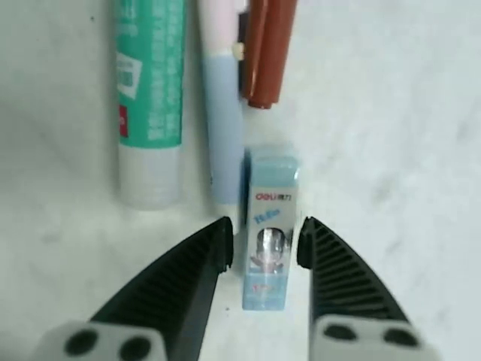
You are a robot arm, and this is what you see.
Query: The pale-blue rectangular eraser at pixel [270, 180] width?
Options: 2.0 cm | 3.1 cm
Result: 2.0 cm
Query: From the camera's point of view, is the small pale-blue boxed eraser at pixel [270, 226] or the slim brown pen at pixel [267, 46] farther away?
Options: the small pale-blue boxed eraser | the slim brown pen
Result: the small pale-blue boxed eraser
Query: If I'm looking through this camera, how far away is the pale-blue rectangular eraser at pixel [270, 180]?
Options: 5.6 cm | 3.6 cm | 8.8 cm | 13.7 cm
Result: 13.7 cm
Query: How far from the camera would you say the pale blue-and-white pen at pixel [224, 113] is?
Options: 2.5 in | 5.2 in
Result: 5.2 in
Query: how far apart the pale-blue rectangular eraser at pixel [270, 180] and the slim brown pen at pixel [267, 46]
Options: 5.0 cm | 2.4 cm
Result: 5.0 cm
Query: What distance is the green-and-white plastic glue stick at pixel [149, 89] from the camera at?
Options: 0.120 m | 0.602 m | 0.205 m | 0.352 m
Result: 0.120 m
